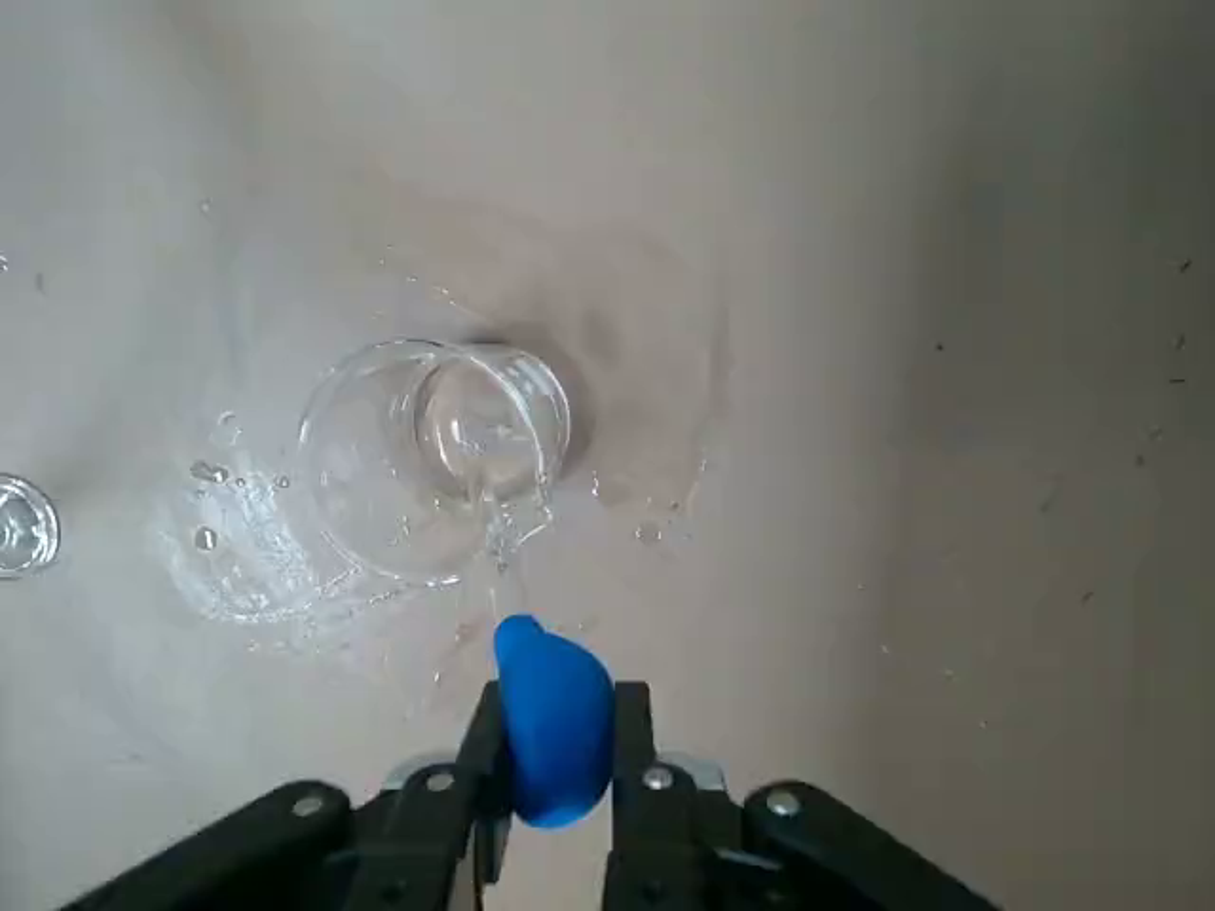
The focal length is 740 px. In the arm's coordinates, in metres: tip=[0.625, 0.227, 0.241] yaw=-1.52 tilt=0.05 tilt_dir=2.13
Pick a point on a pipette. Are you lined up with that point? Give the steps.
Pipette: at (553, 722)
Going straight down, the gripper lands at: (569, 716)
Error right in the image ≈ 0.000 m
Error up in the image ≈ 0.011 m
Image right, in the arm's axes = (cos(yaw), sin(yaw)) = (cos(-1.52), sin(-1.52)) = (0.051, -0.999)
Image up, in the arm's axes = (-sin(yaw), cos(yaw)) = (0.999, 0.051)
Move = error right × image right + error up × image up = 0.000 × (0.051, -0.999) + 0.011 × (0.999, 0.051) = (0.011, 0.001) m
Target = tip + move = (0.625, 0.227) + (0.011, 0.001) = (0.636, 0.228) m
Distance to move = √(0.011² + 0.001²) = 0.011 m
Lined up (within 0.02 m)? 0.011 < 0.02, so yes
